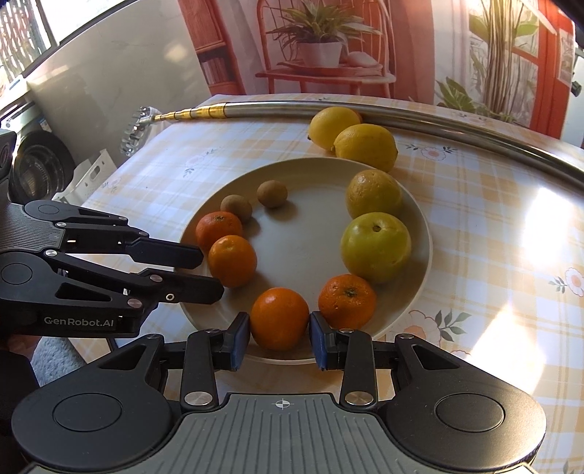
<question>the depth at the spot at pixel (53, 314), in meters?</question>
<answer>0.083m</answer>
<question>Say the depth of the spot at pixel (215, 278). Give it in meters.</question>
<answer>0.173m</answer>
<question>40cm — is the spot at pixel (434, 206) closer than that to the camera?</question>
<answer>yes</answer>
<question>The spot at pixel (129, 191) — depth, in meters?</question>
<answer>0.366m</answer>
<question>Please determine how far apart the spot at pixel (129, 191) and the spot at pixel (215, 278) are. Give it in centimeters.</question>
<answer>29.4cm</answer>
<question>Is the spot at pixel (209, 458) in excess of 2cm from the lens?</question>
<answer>yes</answer>
